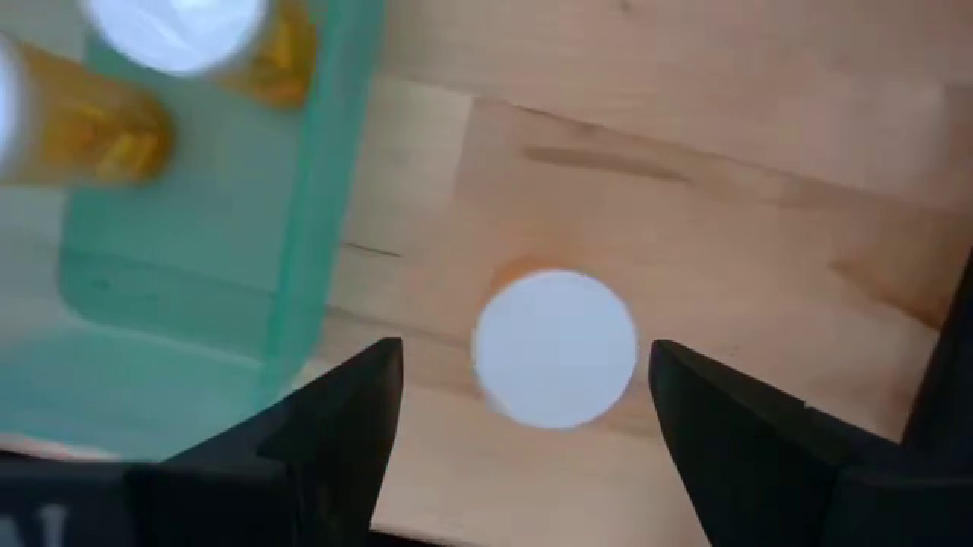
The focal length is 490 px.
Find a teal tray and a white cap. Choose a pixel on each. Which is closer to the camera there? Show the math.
Teal tray: at (160, 339), depth ≈ 20.3 cm
White cap: at (555, 336), depth ≈ 13.5 cm
Depths: 13.5 < 20.3
Closer to the camera: white cap
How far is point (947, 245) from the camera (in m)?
0.195
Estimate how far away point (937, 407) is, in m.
0.198
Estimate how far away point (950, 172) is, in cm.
19.1
